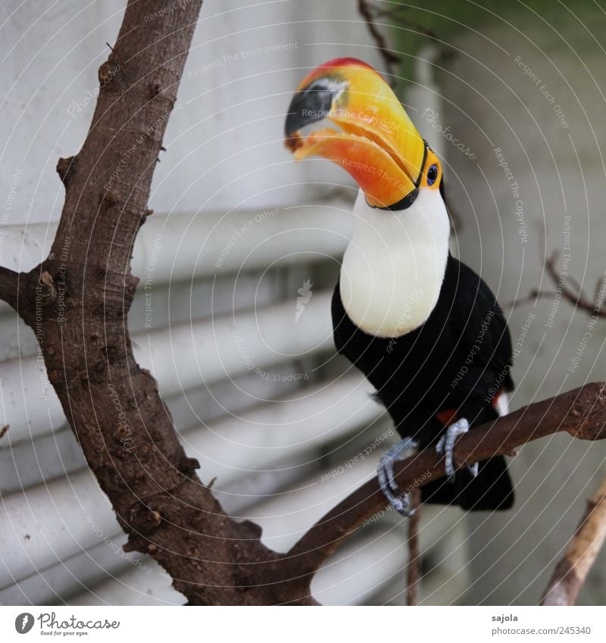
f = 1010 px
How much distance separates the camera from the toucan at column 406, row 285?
32.2 inches
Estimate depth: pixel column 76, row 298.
29.1 inches
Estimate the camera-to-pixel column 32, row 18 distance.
30.8 inches
